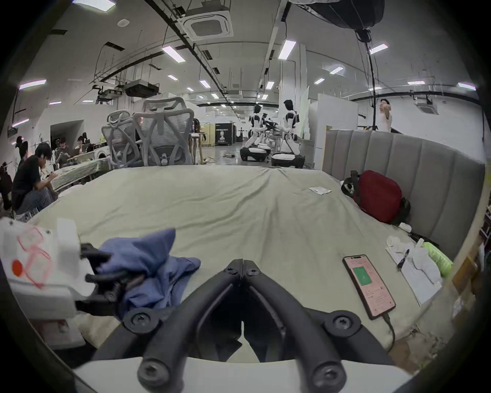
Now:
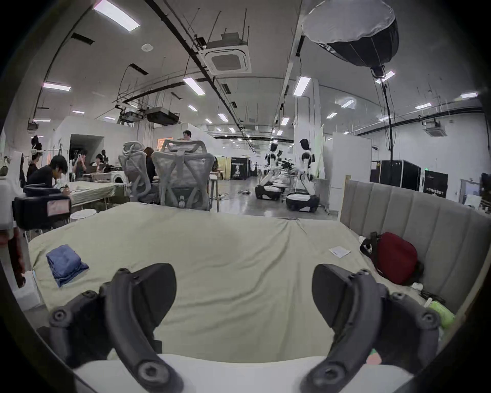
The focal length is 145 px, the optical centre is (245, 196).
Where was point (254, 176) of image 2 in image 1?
[240, 141]
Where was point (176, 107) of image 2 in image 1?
[155, 78]
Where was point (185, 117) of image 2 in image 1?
[165, 87]
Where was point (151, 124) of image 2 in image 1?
[130, 98]
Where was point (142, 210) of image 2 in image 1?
[127, 172]
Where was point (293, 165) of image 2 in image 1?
[277, 124]
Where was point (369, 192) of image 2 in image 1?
[349, 139]
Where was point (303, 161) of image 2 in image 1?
[287, 121]
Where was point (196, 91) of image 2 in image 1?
[176, 59]
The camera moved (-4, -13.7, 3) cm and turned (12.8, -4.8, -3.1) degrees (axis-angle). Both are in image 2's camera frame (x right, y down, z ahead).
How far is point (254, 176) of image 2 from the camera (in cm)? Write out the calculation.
In image 1: (240, 141)
Lens distortion: small
Corrected for the turn = (240, 141) rotated by (-12.8, 4.8, 3.1) degrees = (254, 176)
Parallax in x = 254 - 254 = 0 px, too small to triangulate
Estimated depth ~ 719.7 cm
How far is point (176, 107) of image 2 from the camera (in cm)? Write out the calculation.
In image 1: (155, 78)
Lens distortion: too large to triangulate
Estimated depth ~ 590.9 cm
